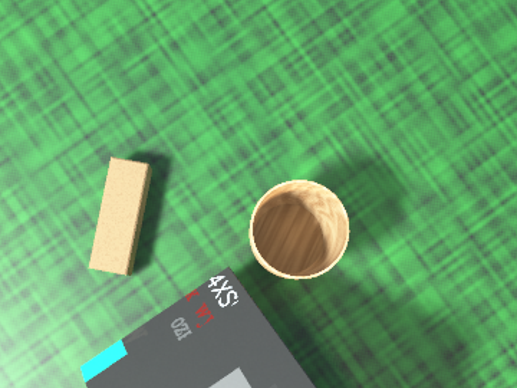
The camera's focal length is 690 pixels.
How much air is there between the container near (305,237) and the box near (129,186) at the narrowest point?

5.5 cm.

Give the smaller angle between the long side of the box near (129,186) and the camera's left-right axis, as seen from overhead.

80°.

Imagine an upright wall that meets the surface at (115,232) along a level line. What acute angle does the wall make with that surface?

90°.

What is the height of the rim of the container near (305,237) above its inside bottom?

5.4 cm.

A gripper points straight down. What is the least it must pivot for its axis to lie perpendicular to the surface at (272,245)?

0°.

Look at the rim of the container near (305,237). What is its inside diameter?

4.1 cm.

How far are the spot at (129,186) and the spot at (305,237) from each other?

9.2 cm.

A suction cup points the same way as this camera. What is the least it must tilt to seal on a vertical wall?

81°.

